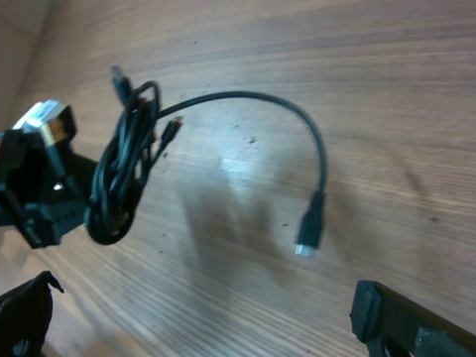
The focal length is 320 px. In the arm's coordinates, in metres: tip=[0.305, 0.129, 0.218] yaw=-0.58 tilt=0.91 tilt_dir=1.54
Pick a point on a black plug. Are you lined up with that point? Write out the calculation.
Black plug: at (307, 241)
Where the gripper would land if lowered vertically: (358, 286)
Offset right in the picture ≈ -0.039 m
Offset up in the picture ≈ 0.041 m
Picture right, in the arm's axes = (cos(yaw), sin(yaw)) = (cos(-0.58), sin(-0.58)) = (0.836, -0.548)
Picture up, in the arm's axes = (-sin(yaw), cos(yaw)) = (0.548, 0.836)
Move = offset right × picture right + offset up × picture up = -0.039 × (0.836, -0.548) + 0.041 × (0.548, 0.836) = (-0.010, 0.056) m
Target = tip + move = (0.305, 0.129) + (-0.010, 0.056) = (0.295, 0.185) m
Distance to move = √((-0.010)² + 0.056²) = 0.057 m
Lined up (within 0.02 m)? 0.057 ≥ 0.02, so no
